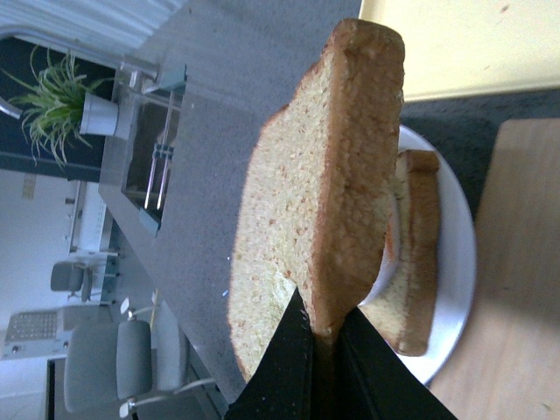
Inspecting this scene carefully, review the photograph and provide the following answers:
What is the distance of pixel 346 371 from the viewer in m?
0.07

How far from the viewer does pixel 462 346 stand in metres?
0.19

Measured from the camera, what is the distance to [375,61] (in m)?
0.08

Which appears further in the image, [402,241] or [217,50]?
[217,50]

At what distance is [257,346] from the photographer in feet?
0.44

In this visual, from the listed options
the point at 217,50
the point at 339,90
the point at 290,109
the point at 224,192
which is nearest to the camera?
the point at 339,90

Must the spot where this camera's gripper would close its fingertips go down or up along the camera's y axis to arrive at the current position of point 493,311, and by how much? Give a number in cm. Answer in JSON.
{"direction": "down", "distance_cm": 2.8}

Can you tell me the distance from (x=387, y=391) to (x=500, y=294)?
14.7 centimetres

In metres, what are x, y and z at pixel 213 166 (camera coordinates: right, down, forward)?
(-0.108, -0.077, 0.569)

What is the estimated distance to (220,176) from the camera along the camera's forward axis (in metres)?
0.54

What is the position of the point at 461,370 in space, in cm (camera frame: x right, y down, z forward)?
(9.9, 8.6, 18.9)

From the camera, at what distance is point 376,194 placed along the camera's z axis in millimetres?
78

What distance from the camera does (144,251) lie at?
2.860 feet

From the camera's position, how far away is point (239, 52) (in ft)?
1.75

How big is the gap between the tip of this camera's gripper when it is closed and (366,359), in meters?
0.03

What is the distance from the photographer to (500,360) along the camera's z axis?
17.3 centimetres

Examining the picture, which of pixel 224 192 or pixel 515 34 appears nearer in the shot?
pixel 515 34

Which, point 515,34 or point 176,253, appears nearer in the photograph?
point 515,34

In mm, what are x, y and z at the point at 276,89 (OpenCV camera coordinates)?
(-5, -152, 424)

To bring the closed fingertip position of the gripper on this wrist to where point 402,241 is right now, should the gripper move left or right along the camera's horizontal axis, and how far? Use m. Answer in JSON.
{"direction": "right", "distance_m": 0.057}

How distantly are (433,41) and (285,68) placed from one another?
199 millimetres

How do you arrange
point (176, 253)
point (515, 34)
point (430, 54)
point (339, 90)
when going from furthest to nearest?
1. point (176, 253)
2. point (430, 54)
3. point (515, 34)
4. point (339, 90)

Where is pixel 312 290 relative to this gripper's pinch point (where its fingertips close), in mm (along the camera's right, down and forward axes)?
(-1, -5, -22)

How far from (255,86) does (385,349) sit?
0.45 metres

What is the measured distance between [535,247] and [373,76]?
5.49 inches

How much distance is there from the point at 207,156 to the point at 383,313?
1.541 feet

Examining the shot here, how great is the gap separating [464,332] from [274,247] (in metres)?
0.13
